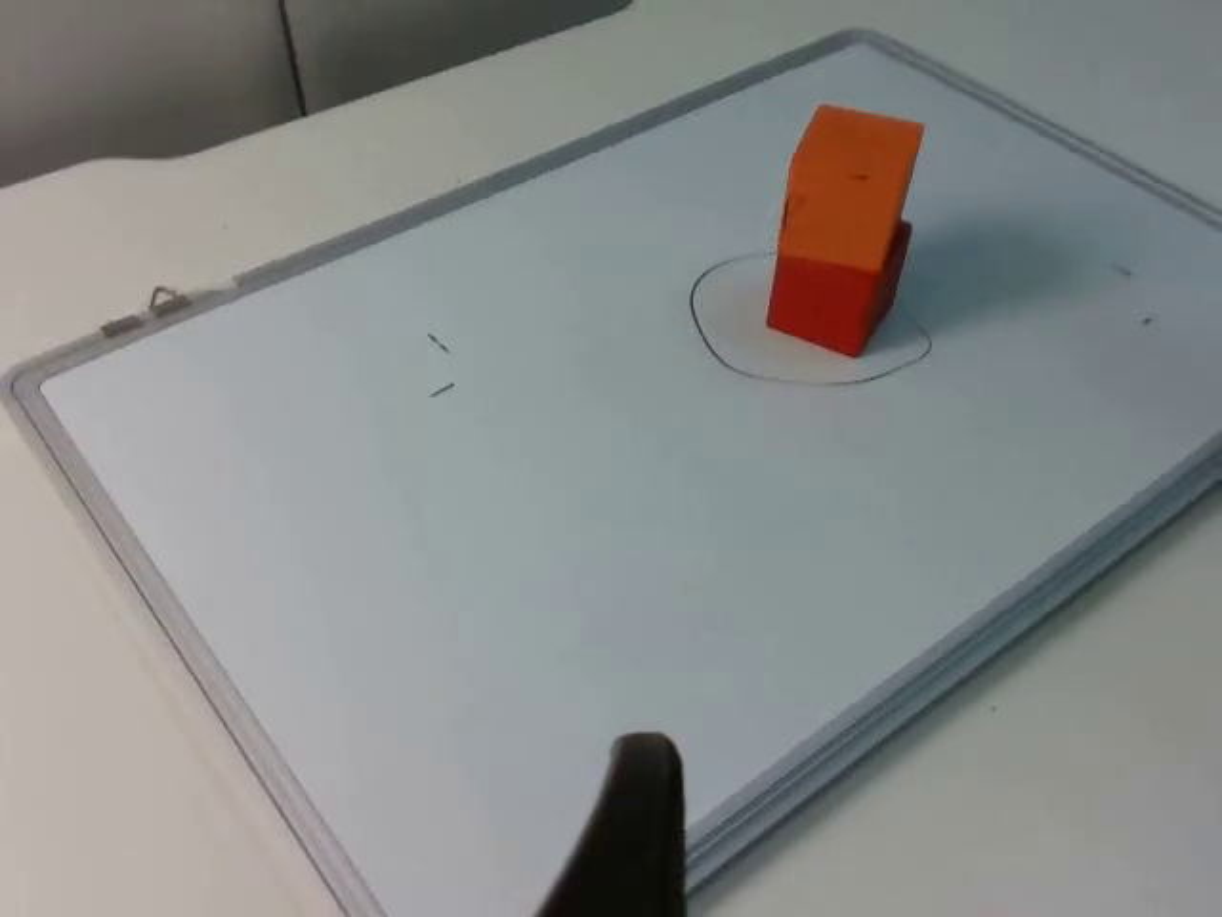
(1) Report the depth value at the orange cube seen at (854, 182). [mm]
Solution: approx. 514 millimetres
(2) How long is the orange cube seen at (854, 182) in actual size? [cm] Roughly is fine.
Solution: approx. 11 centimetres
